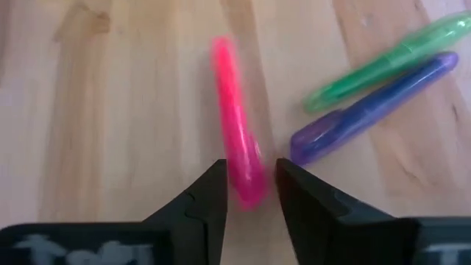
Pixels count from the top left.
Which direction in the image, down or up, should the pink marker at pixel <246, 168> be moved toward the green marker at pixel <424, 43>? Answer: up
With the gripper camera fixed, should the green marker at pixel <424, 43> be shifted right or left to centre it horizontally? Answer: left
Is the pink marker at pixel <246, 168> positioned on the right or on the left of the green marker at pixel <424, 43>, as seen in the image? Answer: left
